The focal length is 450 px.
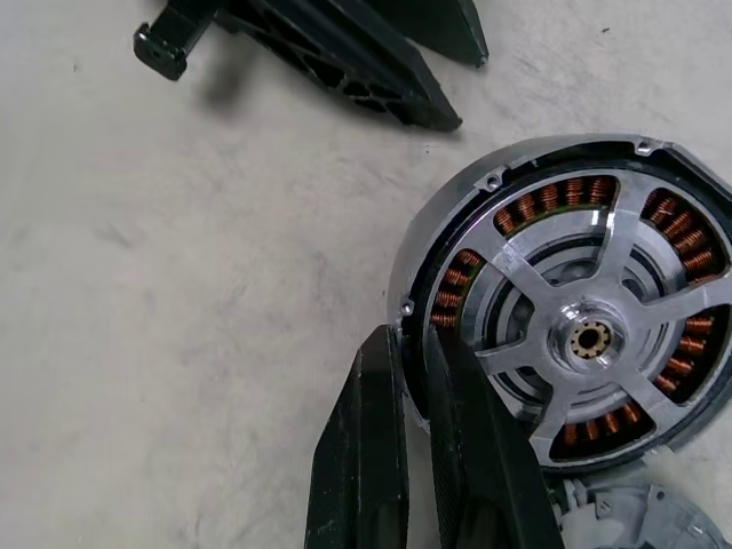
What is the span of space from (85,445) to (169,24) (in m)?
0.119

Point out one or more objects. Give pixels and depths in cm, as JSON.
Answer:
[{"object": "spoked rotor", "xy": [589, 339], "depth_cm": 9.2}, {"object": "motor housing", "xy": [459, 228], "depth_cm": 9.0}]

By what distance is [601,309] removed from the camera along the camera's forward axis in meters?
0.089

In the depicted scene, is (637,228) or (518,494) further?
(637,228)

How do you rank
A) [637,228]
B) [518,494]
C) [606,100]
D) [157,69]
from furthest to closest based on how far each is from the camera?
[606,100]
[157,69]
[637,228]
[518,494]

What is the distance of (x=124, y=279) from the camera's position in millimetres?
138

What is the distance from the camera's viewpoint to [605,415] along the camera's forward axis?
99mm

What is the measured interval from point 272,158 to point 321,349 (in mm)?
64

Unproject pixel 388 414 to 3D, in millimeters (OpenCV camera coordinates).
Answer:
(5, 23, 72)

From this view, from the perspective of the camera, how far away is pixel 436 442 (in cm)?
7.6

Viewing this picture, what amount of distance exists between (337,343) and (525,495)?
86 millimetres

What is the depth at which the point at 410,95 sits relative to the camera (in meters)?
0.134

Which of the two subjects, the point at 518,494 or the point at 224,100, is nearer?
the point at 518,494

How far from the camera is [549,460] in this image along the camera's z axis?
9.8cm

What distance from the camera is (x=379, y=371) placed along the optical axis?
0.264 ft

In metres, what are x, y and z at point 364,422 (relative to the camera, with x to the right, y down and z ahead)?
(0.001, 0.024, 0.071)

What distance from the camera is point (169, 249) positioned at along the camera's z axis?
14.1 centimetres

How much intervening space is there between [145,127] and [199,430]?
0.319 ft
